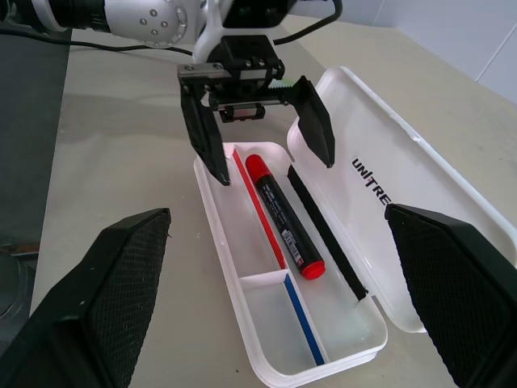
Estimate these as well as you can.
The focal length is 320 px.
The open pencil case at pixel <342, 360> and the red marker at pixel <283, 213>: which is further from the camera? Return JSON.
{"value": "red marker"}
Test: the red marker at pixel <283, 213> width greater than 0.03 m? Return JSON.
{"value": false}
